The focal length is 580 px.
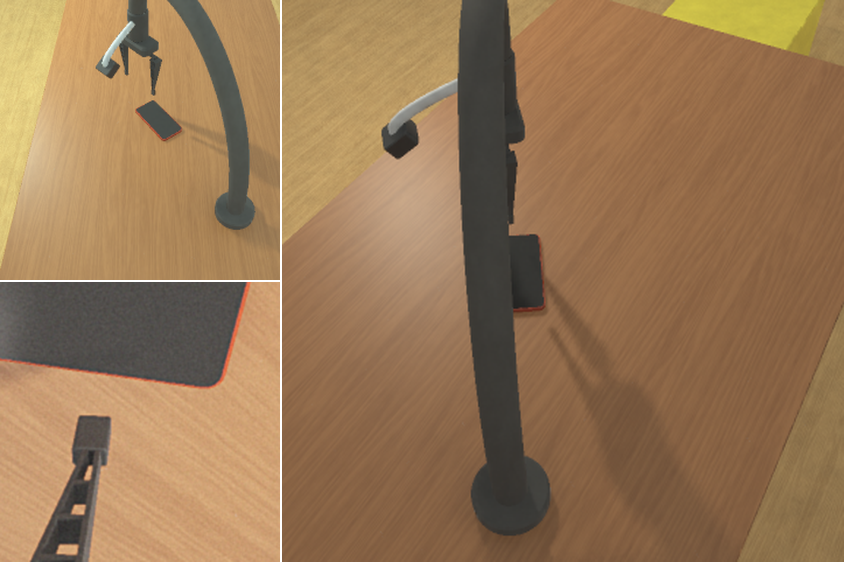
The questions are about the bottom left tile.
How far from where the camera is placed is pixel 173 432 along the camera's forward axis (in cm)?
30.3

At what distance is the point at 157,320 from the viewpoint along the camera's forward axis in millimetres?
255

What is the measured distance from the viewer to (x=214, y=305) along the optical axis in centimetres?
25.0

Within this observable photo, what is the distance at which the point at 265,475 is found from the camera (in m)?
0.319
